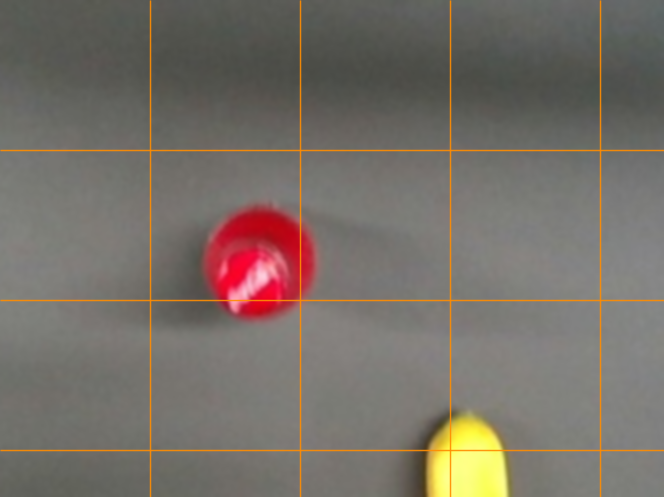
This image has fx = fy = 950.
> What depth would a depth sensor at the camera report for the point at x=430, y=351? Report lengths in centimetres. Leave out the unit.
55.1
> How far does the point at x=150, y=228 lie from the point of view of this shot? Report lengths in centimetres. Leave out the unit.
53.9
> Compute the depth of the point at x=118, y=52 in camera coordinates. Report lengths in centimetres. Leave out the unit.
53.0
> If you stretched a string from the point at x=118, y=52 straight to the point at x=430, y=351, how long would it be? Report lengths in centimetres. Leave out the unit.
24.6
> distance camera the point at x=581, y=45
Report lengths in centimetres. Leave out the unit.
54.2
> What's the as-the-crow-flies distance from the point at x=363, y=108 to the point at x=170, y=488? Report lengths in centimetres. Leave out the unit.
24.9
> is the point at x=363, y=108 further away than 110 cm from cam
no
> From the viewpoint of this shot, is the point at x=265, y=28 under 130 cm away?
yes
